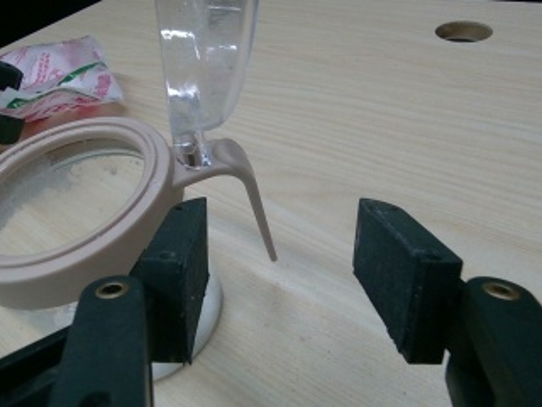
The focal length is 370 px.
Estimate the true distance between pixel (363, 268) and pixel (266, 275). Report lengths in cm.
10.4 cm
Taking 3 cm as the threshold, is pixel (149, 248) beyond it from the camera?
Yes
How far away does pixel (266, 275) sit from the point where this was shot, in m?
0.198 m
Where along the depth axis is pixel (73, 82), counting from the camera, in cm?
26.7 cm
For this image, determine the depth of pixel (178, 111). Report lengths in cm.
12.3 cm
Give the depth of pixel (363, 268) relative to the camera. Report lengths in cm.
9.9 cm
